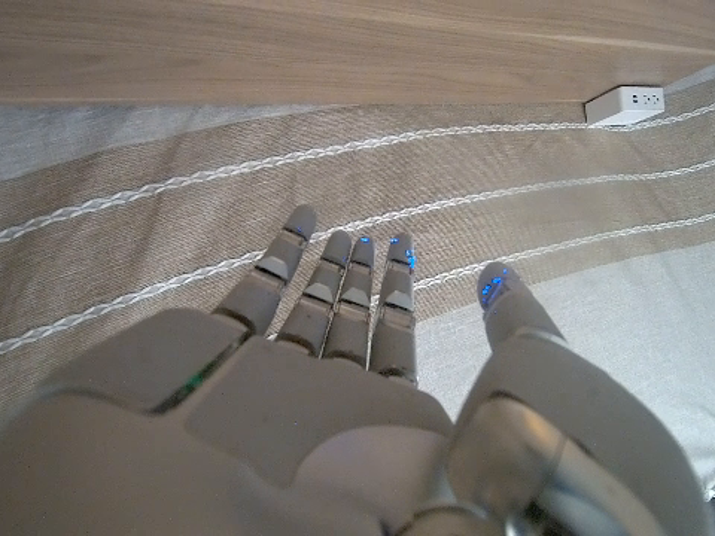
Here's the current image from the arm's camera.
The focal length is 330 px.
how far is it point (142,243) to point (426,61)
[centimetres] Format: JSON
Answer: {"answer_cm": 38.9}
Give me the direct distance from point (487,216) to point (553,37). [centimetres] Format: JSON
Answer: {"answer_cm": 22.7}
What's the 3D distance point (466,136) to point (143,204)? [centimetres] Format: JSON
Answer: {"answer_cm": 46.2}
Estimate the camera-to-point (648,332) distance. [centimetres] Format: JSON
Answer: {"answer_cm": 63.0}
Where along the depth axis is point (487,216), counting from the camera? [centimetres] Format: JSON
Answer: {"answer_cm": 53.6}
